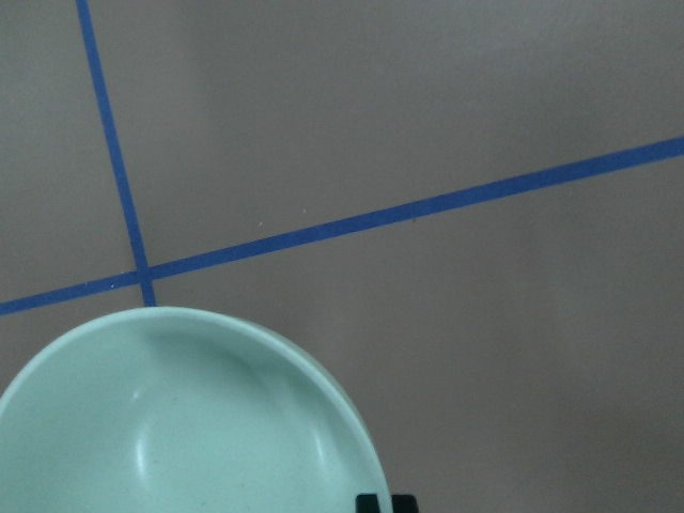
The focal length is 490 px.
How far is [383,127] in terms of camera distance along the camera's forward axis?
0.958 ft

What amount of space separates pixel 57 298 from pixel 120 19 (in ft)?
0.670

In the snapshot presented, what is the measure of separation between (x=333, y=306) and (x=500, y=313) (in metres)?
0.098

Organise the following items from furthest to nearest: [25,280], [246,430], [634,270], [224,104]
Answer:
[25,280]
[224,104]
[634,270]
[246,430]

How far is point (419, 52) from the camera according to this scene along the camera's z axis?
284 mm

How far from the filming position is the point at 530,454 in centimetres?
27.8

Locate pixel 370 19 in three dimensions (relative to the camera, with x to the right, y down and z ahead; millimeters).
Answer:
(17, -139, 291)

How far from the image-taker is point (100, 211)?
349 mm

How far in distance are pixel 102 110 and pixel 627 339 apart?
0.362 metres

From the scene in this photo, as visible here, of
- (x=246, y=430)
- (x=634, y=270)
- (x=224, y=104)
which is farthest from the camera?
(x=224, y=104)

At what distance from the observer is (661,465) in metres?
0.261

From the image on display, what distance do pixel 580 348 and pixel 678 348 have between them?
4.7cm

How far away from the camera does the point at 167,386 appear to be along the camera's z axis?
19.0 centimetres

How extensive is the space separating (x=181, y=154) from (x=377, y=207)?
139 millimetres

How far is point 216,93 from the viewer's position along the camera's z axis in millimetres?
320

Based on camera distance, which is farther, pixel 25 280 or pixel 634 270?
pixel 25 280

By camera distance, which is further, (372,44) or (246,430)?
(372,44)

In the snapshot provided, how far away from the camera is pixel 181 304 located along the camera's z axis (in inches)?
13.19

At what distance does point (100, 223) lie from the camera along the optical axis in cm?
35.0

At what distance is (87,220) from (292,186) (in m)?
0.159

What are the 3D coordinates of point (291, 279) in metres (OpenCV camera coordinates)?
(-0.032, 0.016, 0.312)

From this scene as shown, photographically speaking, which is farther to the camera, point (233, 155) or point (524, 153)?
point (233, 155)

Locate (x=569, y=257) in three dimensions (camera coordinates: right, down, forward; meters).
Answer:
(0.123, 0.001, 0.268)
